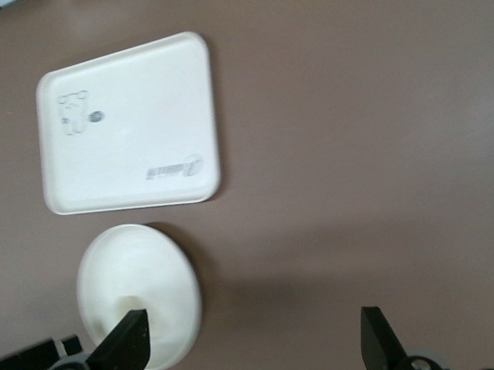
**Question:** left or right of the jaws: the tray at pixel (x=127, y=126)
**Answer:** Left.

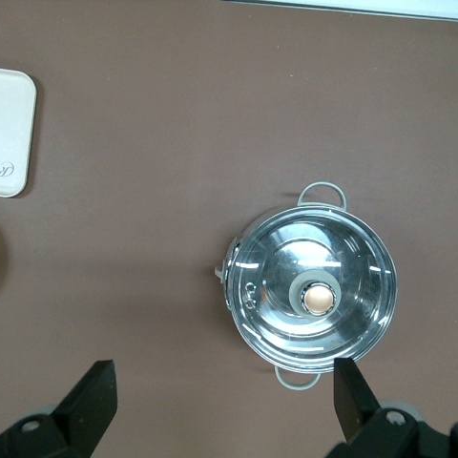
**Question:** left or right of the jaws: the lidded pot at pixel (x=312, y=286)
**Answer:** Right.

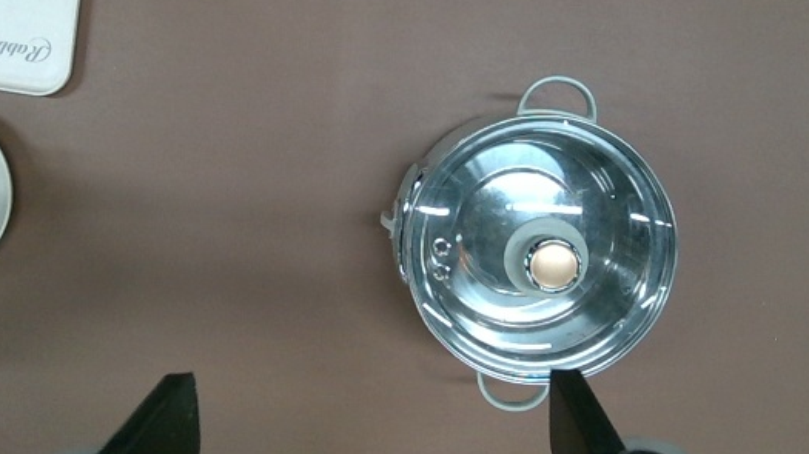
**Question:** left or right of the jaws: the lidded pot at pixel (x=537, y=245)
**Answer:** Right.

